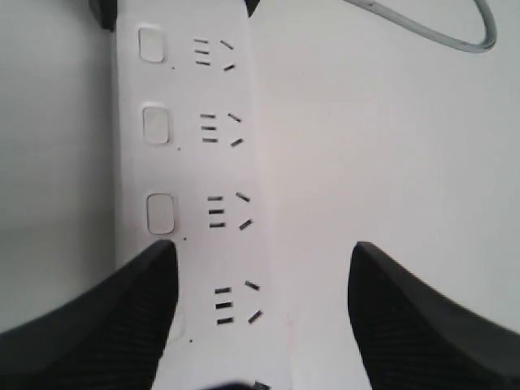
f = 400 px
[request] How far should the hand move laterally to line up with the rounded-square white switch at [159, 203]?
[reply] left 4 centimeters
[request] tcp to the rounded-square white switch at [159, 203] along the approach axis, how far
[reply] approx. 6 centimeters
